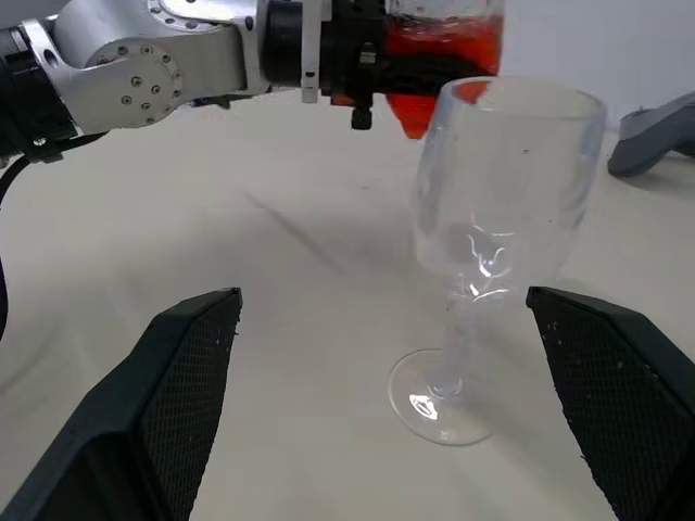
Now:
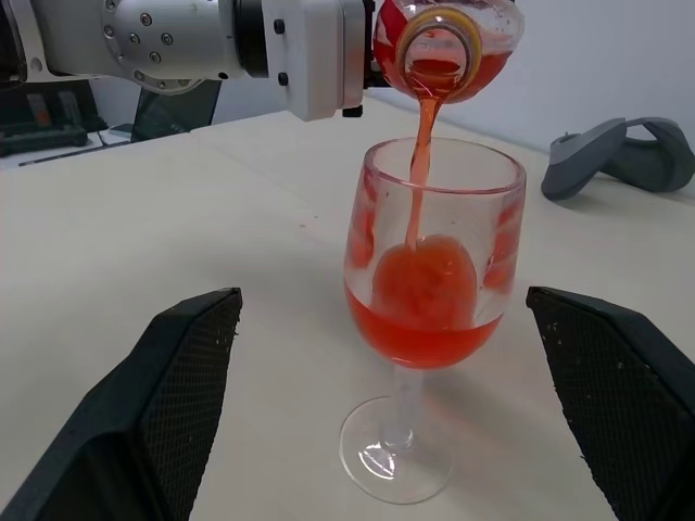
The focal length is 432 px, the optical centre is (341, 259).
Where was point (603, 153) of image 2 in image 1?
[679, 129]
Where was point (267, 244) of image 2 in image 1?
[324, 205]
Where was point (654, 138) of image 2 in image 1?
out of view
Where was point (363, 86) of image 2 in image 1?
moved
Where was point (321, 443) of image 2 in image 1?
[371, 384]
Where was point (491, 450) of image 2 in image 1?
[538, 406]
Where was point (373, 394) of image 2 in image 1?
[422, 345]
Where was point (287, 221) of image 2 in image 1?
[343, 185]
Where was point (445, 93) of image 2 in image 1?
moved
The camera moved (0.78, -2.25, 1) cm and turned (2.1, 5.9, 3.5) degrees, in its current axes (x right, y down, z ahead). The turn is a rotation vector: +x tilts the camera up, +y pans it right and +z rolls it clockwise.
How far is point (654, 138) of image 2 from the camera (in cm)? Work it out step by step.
Match in image 1: out of view, so can't triangulate
Depth ≈ 50.4 cm
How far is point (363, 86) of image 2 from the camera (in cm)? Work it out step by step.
Match in image 1: it moved, so can't triangulate
Depth ≈ 20.5 cm
